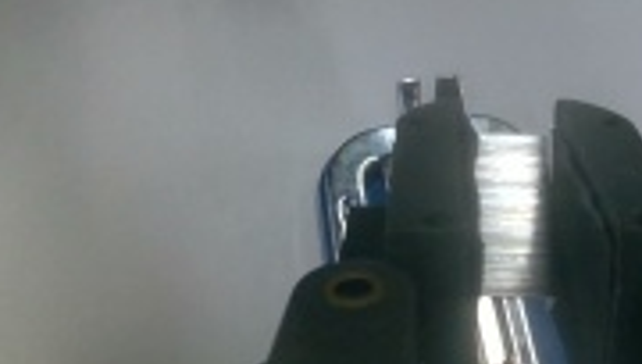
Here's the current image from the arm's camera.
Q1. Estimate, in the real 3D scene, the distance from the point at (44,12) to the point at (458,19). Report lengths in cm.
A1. Approximately 12.9 cm.

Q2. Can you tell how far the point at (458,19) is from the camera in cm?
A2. Approximately 23.5 cm.

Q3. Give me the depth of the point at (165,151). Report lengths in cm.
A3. Approximately 22.3 cm.

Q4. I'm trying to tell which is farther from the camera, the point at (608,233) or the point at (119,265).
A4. The point at (119,265).

